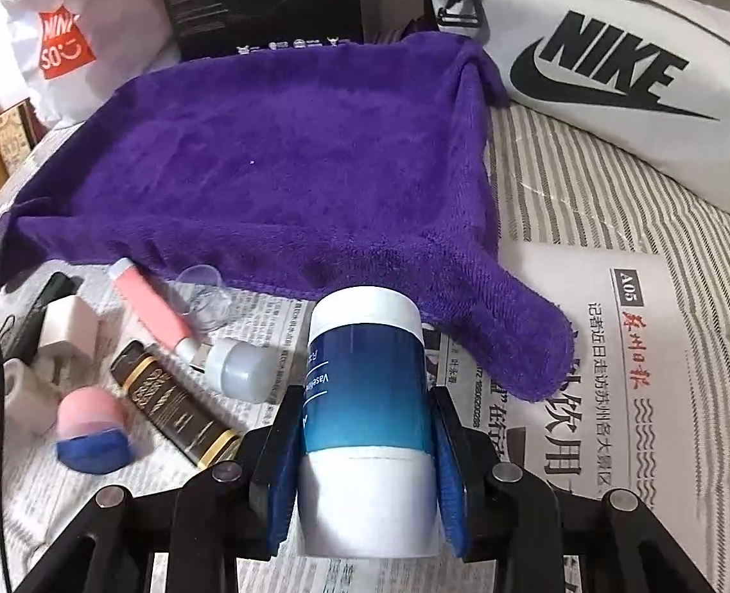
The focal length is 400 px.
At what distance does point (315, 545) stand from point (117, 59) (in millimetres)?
463

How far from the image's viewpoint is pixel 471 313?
0.469ft

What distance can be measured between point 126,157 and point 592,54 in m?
0.355

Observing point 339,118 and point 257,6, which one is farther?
point 257,6

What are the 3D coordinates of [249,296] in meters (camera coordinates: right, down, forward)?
(-0.055, 0.000, 0.183)

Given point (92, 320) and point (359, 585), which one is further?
point (92, 320)

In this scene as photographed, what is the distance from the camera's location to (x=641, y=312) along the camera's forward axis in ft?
0.482

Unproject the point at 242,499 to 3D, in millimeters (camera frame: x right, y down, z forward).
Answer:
(-25, 42, 71)

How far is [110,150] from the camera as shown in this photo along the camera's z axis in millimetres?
286

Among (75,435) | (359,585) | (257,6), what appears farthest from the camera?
(257,6)

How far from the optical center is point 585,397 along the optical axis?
135 millimetres

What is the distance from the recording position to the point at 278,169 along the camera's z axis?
0.754ft

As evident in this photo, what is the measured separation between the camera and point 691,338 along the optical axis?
14.4 centimetres

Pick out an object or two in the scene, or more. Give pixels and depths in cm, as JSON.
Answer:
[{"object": "purple towel", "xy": [257, 181], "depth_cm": 22.6}, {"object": "newspaper", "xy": [584, 374], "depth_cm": 14.0}, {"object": "pink tube", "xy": [154, 313], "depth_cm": 16.9}, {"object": "blue-and-white Vaseline bottle", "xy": [367, 412], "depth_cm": 9.1}, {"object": "pink-and-blue sponge", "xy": [93, 432], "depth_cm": 13.0}, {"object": "dark gold-lettered tube", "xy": [180, 406], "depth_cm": 14.4}]

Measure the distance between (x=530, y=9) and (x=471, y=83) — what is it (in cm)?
6.8

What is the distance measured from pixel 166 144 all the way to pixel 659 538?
0.352 meters

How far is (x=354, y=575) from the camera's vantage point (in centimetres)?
11.0

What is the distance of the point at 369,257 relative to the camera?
0.146 m
